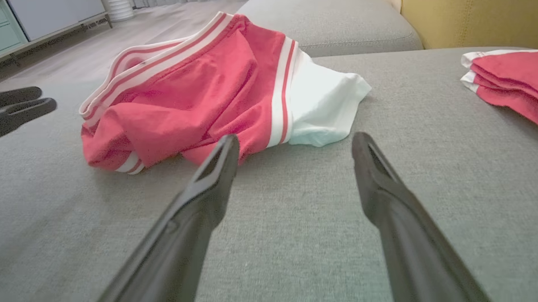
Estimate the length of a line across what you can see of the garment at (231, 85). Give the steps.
True span ≈ 23.7 cm
Endpoints: (81, 105), (338, 72)
Span in the image = √((338 - 81)² + (105 - 72)²) = 259 px
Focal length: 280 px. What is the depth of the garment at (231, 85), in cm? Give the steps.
Distance = focal length × true span / span in the image = 280 × 23.7 / 259 = 25.6 cm
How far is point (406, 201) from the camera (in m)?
0.074
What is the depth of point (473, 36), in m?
0.545
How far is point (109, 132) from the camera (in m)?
0.210
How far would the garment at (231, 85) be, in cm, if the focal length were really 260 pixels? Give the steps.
Distance = focal length × true span / span in the image = 260 × 23.7 / 259 = 23.8 cm
